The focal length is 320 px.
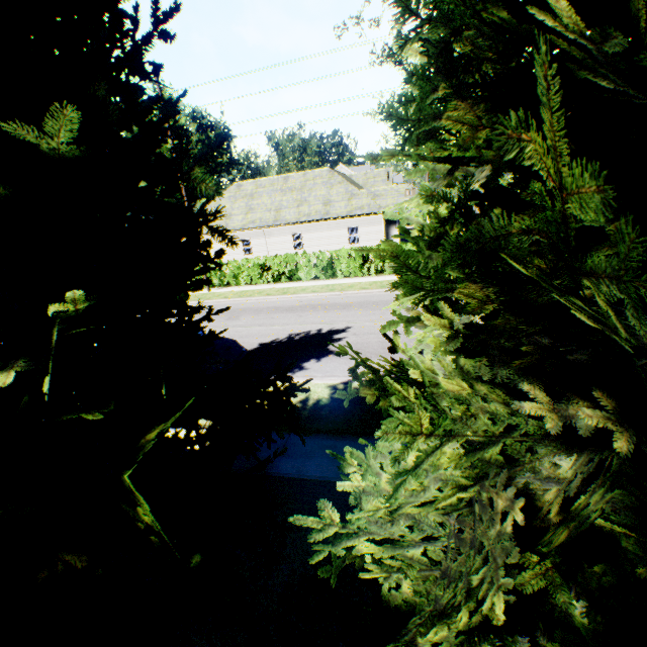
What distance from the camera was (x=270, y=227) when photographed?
29.1 metres

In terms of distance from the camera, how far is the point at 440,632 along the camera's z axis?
128cm

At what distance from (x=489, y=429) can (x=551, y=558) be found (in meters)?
0.60

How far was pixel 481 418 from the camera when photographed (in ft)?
5.78

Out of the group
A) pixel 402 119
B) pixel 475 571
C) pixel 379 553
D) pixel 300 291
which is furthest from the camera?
pixel 300 291

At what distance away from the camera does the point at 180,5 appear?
2303 millimetres

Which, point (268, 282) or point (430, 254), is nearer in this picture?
point (430, 254)

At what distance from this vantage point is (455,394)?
1.87 meters

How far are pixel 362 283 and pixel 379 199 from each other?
512 inches

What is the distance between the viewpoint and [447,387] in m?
1.91

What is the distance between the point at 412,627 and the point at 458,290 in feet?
4.80

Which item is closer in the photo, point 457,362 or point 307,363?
point 457,362

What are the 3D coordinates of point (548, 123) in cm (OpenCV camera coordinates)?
(49, -44, 71)

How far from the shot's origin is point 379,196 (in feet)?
90.8

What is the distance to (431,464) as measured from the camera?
82.7 inches

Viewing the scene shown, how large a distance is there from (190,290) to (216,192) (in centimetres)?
132

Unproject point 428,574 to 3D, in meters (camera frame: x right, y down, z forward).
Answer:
(0.71, 1.70, 2.20)

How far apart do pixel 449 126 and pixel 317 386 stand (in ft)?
23.8

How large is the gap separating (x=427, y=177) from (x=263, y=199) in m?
38.1

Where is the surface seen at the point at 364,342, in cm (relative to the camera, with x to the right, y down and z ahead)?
(133, 61, 1049)

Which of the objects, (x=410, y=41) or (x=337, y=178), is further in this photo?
(x=337, y=178)

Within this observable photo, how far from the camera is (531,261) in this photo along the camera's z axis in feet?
3.67

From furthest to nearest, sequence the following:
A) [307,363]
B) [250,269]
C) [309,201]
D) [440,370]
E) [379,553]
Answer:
[309,201] → [250,269] → [307,363] → [440,370] → [379,553]
